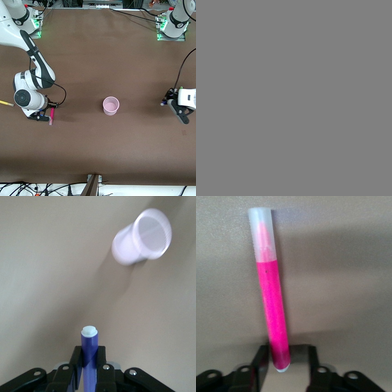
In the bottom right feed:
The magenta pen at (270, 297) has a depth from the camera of 0.127 m.
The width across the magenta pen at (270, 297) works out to 0.014 m.
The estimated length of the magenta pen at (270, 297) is 0.128 m.
